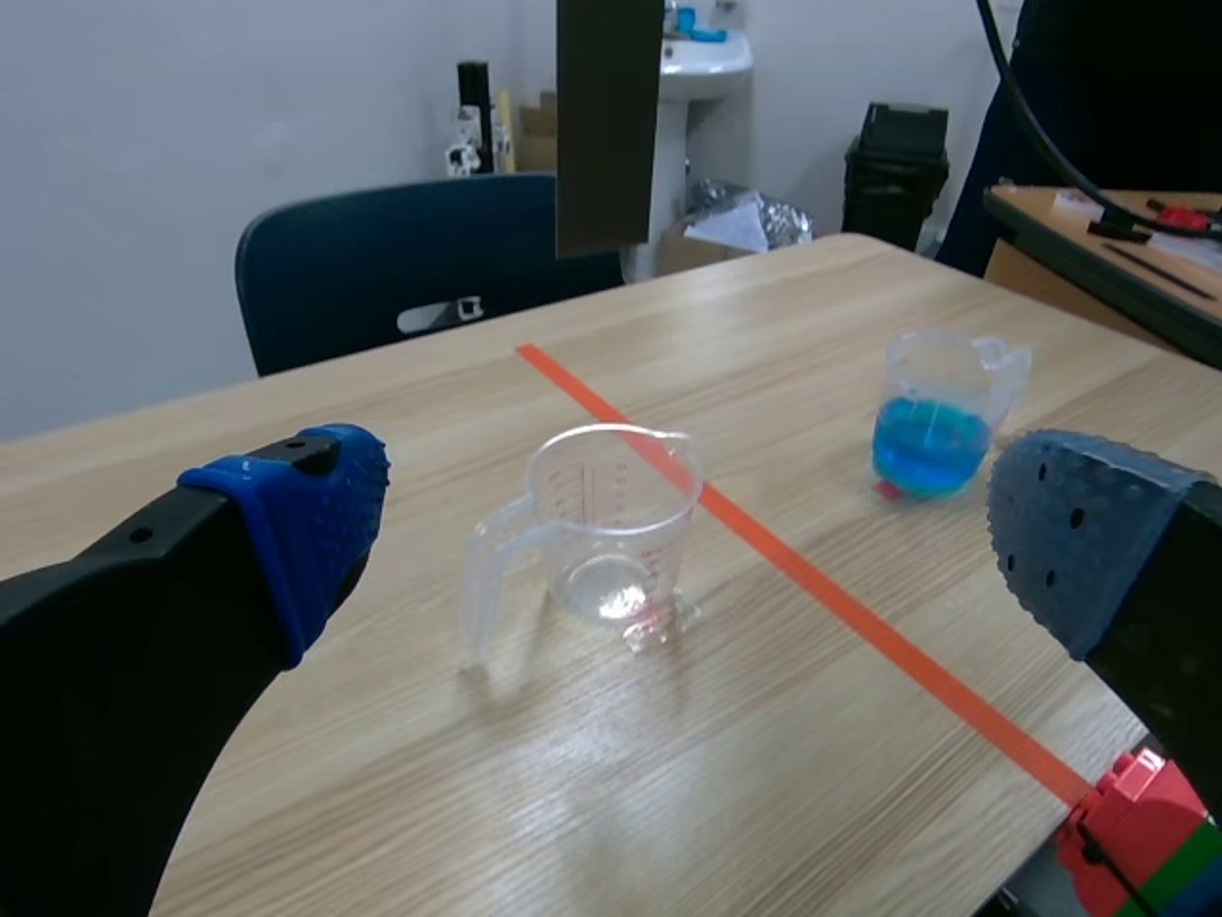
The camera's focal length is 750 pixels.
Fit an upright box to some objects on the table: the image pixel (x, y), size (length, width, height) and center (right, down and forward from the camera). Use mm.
1. clear plastic measuring cup: [608, 509]; [129, 90, 84]; [-16, 45, 419] mm

